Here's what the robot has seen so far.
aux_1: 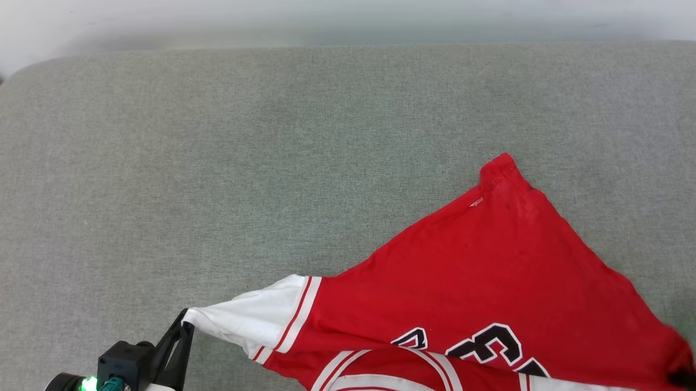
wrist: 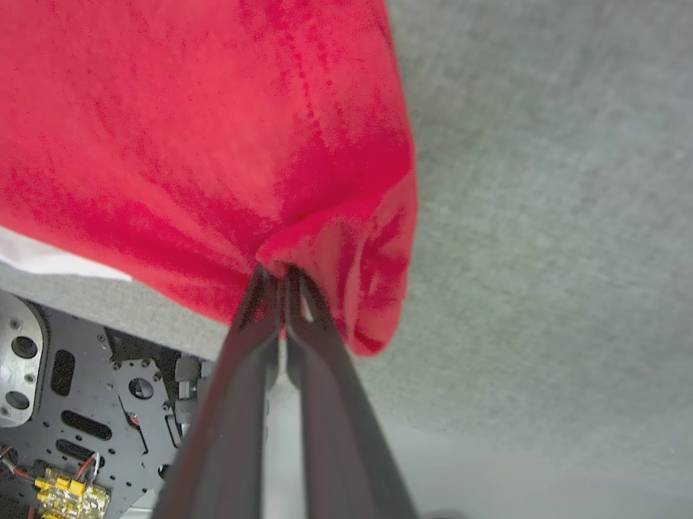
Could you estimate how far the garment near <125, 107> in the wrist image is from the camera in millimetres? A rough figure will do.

The garment near <125, 107> in the wrist image appears at a camera distance of 93 millimeters.

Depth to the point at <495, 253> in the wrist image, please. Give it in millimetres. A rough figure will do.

Along the camera's viewing axis, the point at <495, 253> in the wrist image is 112 millimeters out.

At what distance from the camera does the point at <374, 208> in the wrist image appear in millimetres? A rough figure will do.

The distance between the lens and the point at <374, 208> in the wrist image is 101 millimeters.

